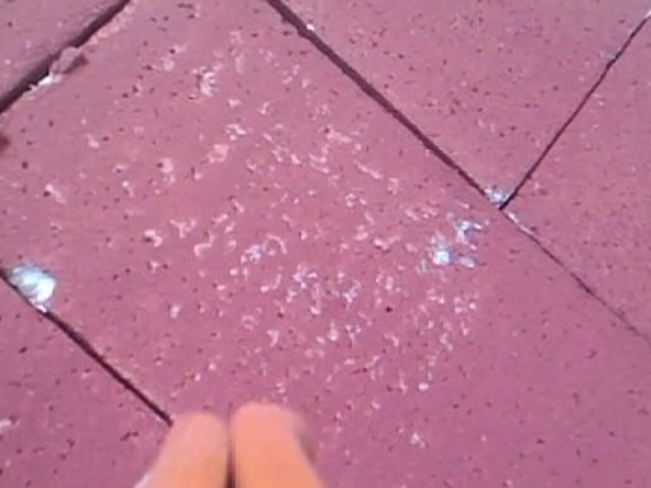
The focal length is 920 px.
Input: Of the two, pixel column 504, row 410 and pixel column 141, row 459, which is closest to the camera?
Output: Pixel column 141, row 459
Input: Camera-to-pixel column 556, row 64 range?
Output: 32.2 cm
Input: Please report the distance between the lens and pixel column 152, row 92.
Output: 26.3 cm
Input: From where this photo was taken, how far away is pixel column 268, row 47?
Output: 28.3 cm
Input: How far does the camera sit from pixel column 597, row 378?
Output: 28.8 cm
